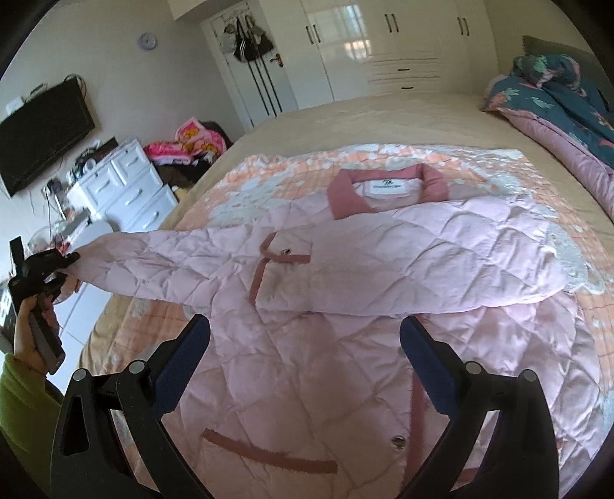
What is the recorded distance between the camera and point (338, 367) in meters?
0.22

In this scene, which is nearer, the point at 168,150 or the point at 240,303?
the point at 240,303

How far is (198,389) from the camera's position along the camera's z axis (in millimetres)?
224

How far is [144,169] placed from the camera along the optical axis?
3.936 ft

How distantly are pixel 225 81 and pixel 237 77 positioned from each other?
188 mm

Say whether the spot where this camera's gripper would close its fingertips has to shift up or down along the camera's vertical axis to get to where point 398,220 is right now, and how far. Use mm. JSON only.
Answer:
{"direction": "up", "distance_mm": 81}

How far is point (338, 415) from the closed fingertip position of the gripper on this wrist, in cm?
13.1

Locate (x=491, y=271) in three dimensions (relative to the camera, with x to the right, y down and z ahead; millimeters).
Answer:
(216, 23, 210)

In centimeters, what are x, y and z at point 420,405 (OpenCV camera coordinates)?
(10.6, 14.2, 16.5)

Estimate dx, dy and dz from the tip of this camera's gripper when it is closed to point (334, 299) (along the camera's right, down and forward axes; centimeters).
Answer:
(3.0, 1.4, 12.4)

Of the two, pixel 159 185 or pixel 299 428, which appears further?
pixel 159 185

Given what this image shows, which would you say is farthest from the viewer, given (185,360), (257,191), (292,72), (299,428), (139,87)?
(292,72)

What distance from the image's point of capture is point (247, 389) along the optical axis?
220 millimetres

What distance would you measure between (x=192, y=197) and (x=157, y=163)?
0.98 m

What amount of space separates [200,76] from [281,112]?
1197mm

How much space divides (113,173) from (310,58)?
2059mm

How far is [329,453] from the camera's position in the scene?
0.15 metres

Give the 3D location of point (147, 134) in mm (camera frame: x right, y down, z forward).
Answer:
(-1350, -1004, 1491)

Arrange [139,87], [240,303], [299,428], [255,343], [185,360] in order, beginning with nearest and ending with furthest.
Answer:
[185,360] → [299,428] → [255,343] → [240,303] → [139,87]

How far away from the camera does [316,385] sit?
21.0cm

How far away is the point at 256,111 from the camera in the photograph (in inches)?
109.77

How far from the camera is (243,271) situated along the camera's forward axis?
356mm

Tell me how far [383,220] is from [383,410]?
0.24m

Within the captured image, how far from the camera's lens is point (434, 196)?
0.34 meters

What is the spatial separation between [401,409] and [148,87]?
2.54 metres

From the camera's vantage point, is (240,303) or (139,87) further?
(139,87)

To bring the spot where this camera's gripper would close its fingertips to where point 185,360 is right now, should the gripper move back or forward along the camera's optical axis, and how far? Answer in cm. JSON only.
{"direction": "back", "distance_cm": 5.0}
